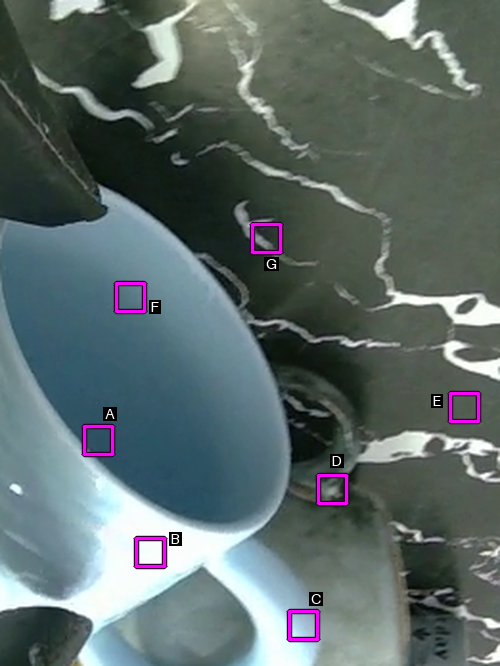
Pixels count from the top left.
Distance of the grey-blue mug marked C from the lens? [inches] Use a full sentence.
From the viewpoint of this photo, the grey-blue mug marked C is 6.5 in away.
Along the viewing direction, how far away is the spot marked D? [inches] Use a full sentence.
The distance between the lens and the spot marked D is 9.1 in.
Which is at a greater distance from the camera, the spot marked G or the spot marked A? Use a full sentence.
Measured from the camera, the farther of the spot marked G and the spot marked A is the spot marked G.
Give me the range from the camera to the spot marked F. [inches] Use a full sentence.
The depth of the spot marked F is 6.9 in.
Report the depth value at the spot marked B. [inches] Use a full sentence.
Relative to the camera, the spot marked B sits at a depth of 5.1 in.
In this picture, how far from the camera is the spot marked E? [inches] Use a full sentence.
The estimated depth of the spot marked E from the camera is 9.7 in.
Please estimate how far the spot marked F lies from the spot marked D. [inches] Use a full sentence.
The estimated distance from the spot marked D to the spot marked F is 3.8 in.
